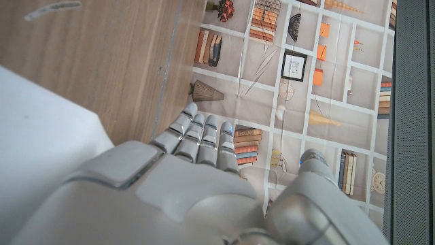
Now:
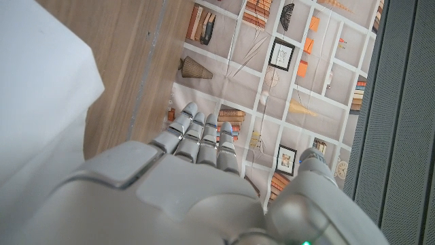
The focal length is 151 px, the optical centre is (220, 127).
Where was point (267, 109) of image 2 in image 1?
[285, 124]
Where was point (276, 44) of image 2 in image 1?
[287, 56]
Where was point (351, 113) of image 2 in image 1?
[380, 117]
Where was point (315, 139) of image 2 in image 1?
[343, 150]
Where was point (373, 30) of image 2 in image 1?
[390, 27]
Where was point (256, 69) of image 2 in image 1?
[269, 84]
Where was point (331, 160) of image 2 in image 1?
[364, 173]
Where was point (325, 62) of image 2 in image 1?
[342, 67]
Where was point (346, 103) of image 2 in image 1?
[373, 108]
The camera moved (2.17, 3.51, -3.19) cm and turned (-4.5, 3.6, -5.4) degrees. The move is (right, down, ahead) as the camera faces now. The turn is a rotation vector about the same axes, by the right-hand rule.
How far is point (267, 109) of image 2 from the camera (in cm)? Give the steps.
Match in image 1: (285, 124)
Lens distortion: small
With the camera's turn undone = (285, 124) rotated by (4.5, -3.6, 5.4) degrees = (275, 118)
Disparity in y = 118 - 109 = 9 px, too small to triangulate
Estimated depth ≈ 64.1 cm
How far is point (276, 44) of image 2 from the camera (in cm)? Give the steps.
Match in image 1: (287, 56)
Lens distortion: small, but non-square pixels can throw off triangulation
Estimated depth ≈ 63.9 cm
